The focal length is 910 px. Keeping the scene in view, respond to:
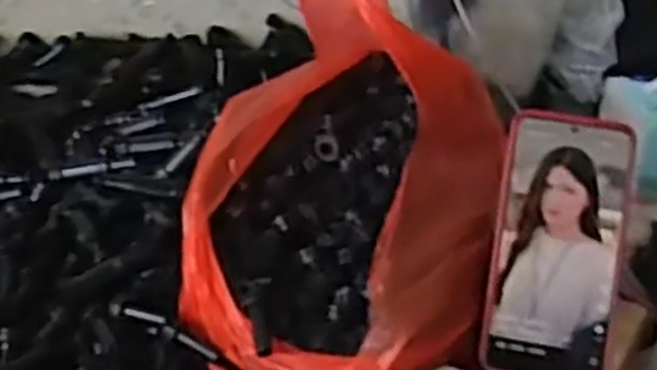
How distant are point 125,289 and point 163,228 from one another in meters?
0.048

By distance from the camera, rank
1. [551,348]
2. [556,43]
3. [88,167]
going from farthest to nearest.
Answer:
1. [556,43]
2. [88,167]
3. [551,348]

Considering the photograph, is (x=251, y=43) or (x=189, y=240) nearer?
(x=189, y=240)

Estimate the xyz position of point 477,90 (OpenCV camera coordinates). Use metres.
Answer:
(0.106, -0.067, 0.641)

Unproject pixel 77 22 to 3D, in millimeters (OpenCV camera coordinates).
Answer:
(-234, -151, 845)

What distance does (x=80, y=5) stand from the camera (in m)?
0.839

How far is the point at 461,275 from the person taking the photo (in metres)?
0.570

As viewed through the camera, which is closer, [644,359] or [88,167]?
[644,359]

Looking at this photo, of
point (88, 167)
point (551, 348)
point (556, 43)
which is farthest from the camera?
point (556, 43)

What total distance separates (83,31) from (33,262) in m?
0.313

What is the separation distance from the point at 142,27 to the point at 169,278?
339 mm

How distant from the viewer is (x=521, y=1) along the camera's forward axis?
810 millimetres

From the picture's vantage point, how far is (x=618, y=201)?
1.853 ft

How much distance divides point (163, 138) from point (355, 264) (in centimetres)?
21.6

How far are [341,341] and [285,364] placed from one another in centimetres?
3.6

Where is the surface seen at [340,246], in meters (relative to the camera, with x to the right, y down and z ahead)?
(0.008, 0.040, 0.600)

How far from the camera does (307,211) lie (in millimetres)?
611

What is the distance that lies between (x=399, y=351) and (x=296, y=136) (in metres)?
0.179

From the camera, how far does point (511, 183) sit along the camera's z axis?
57.5 cm

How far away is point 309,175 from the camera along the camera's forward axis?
2.052 ft

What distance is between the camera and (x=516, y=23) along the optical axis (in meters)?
0.785

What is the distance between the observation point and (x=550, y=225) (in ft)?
1.868

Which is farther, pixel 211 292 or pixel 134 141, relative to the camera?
pixel 134 141
